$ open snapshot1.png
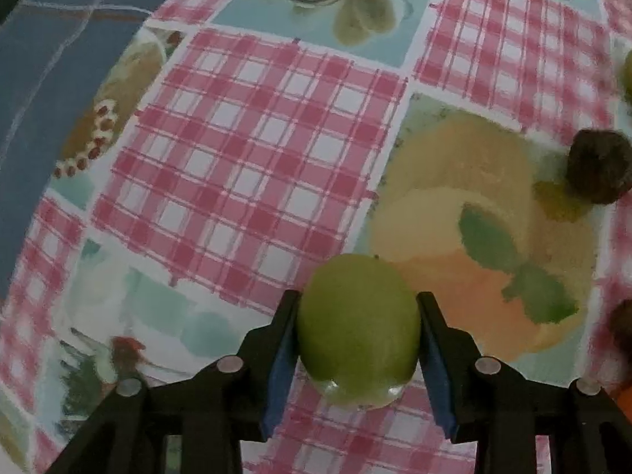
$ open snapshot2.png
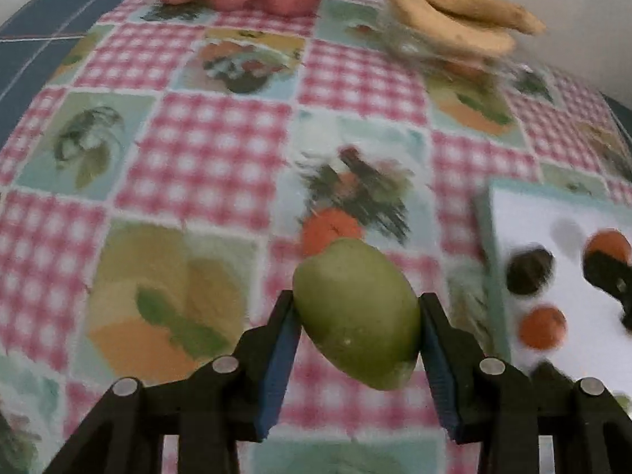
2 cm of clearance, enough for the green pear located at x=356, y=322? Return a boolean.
false
